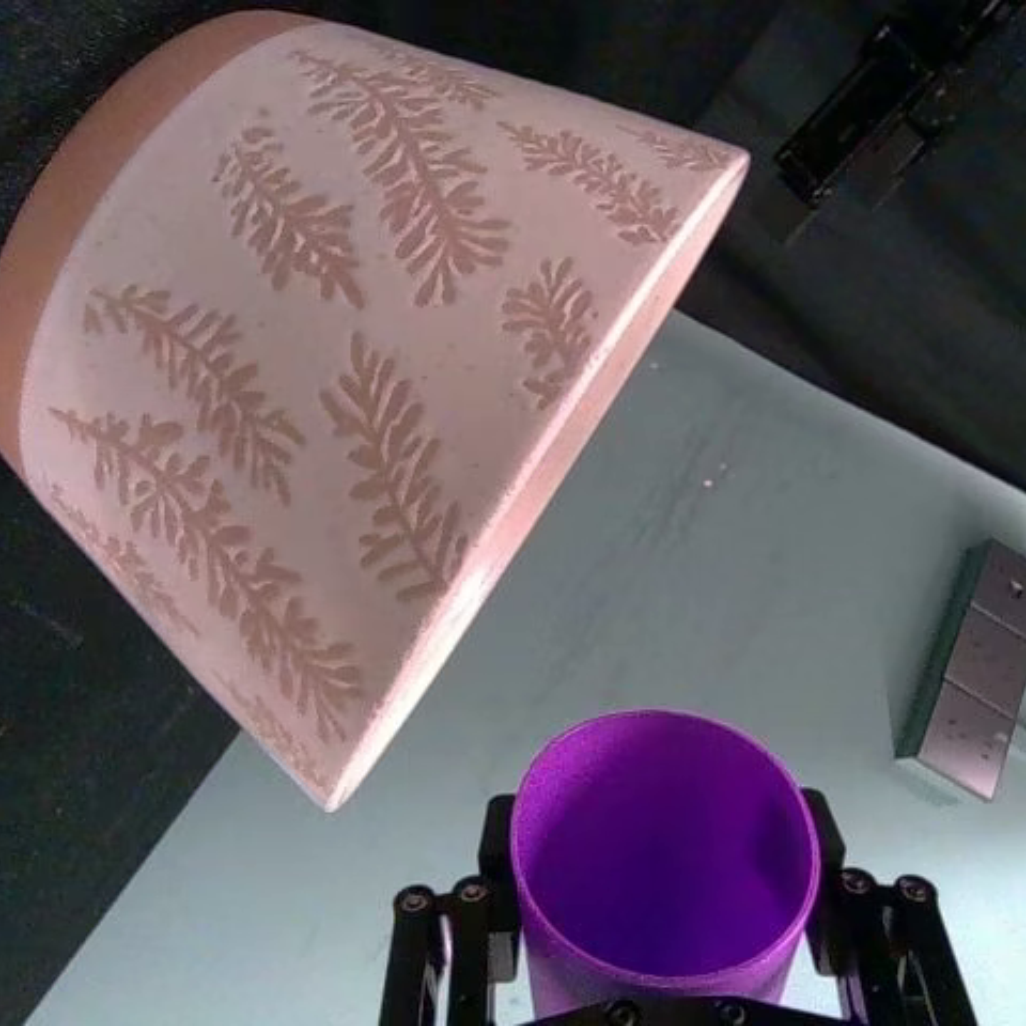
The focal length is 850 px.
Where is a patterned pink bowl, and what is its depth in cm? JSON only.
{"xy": [334, 283], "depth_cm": 9.8}
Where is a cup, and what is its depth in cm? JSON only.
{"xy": [667, 866], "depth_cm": 16.8}
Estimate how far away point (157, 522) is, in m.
0.108
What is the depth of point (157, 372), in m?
0.103
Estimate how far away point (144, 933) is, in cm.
63.1
